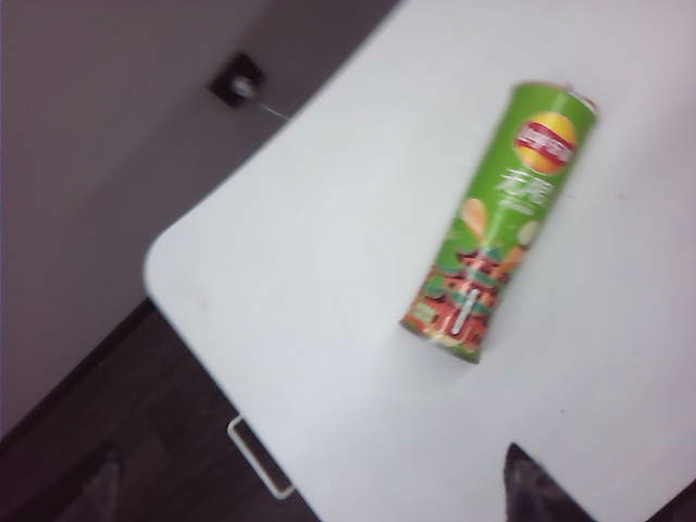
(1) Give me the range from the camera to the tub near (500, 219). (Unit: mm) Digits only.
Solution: 350
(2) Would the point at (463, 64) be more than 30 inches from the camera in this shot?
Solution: No
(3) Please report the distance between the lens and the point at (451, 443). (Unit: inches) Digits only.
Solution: 15.7
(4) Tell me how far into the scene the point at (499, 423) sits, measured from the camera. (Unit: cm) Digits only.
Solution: 39.1
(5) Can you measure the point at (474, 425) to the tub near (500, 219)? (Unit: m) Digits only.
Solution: 0.168
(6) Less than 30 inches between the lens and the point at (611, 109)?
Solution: Yes
